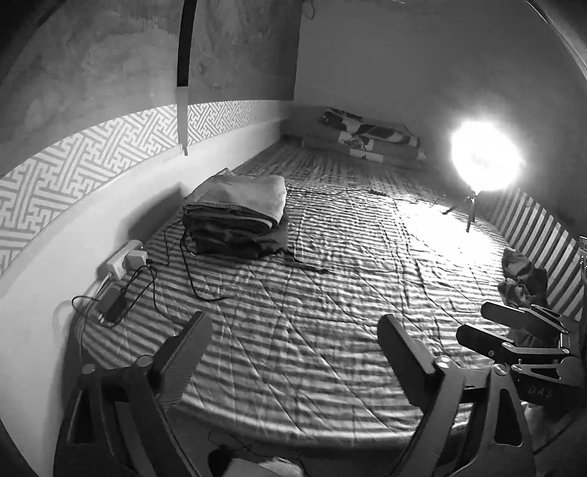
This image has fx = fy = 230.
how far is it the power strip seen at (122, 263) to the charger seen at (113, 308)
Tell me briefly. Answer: Roughly 142 mm in a straight line.
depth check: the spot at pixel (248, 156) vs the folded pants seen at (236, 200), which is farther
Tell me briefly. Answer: The spot at pixel (248, 156) is the farther one.
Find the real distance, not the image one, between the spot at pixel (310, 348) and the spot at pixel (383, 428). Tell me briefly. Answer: Around 225 mm.
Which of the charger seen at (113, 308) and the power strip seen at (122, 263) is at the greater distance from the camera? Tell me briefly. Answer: The power strip, I'd say.
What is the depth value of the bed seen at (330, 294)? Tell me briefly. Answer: I'd estimate 546 mm.
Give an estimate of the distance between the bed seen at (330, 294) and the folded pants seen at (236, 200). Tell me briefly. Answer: Straight line: 364 mm.
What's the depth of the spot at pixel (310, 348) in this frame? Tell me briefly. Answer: About 428 mm.
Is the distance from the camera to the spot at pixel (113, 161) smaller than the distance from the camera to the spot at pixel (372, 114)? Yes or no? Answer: yes
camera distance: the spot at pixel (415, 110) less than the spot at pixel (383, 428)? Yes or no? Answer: no
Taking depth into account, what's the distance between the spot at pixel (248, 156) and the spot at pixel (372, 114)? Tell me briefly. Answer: Somewhere around 1160 mm.
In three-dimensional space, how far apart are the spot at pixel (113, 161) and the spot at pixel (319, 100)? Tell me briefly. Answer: 1768 mm
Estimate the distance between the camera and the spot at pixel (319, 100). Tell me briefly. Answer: Roughly 1624 mm.
